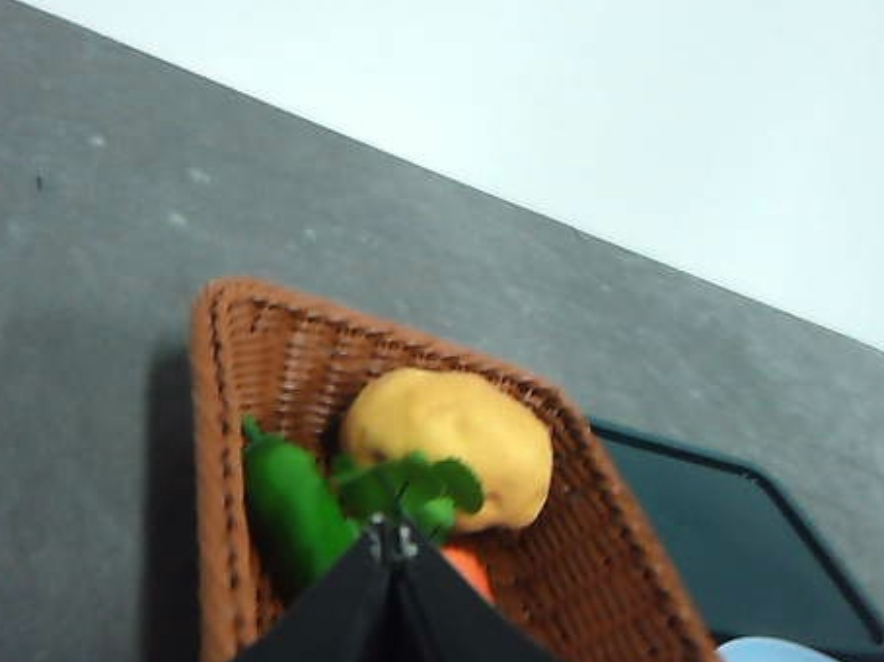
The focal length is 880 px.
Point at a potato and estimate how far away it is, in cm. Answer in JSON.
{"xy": [448, 446], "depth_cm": 34.5}
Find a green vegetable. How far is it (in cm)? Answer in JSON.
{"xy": [291, 505], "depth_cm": 30.4}
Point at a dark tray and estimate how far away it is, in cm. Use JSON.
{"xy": [746, 555], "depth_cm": 52.6}
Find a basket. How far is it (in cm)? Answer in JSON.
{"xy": [232, 485], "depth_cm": 27.9}
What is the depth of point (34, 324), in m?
0.381
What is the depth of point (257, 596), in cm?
29.3
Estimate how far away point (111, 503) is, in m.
0.322
